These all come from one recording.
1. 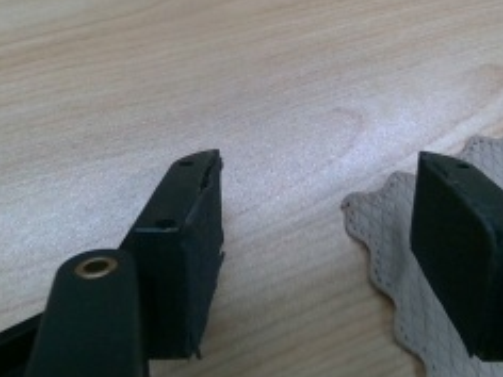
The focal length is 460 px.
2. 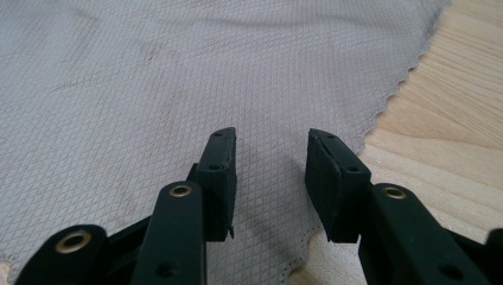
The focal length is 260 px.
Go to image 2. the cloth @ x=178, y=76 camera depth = 14.0 centimetres
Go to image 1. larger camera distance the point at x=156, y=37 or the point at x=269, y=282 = the point at x=156, y=37
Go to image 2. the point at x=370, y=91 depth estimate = 13.7 centimetres
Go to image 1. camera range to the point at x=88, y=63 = 12.7 centimetres
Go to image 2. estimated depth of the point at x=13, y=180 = 11.0 centimetres
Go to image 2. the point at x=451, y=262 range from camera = 4.8 centimetres
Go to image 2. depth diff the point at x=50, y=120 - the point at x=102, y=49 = -2.6 centimetres
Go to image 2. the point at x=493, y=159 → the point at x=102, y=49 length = 21.2 centimetres
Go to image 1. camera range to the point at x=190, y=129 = 12.1 centimetres
